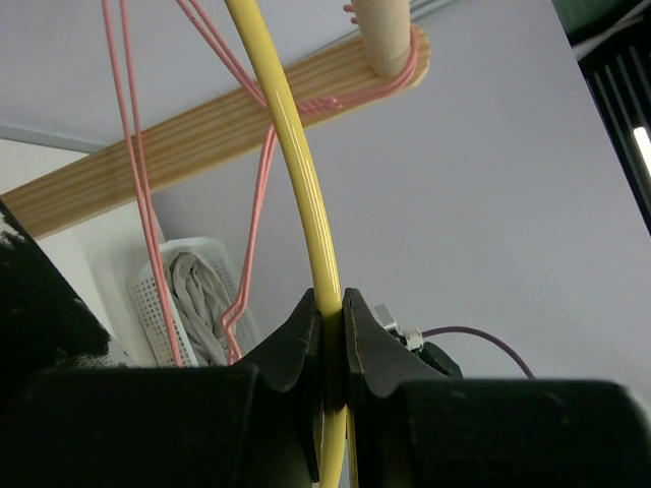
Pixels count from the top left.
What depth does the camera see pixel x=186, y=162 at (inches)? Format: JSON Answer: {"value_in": 12.3}
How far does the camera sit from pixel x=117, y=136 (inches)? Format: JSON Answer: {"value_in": 32.7}
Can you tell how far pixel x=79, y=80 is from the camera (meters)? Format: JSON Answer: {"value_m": 0.601}
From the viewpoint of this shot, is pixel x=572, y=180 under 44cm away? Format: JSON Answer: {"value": false}
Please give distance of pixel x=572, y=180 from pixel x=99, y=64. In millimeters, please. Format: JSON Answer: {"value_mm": 848}
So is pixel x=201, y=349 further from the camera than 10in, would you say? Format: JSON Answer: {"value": true}
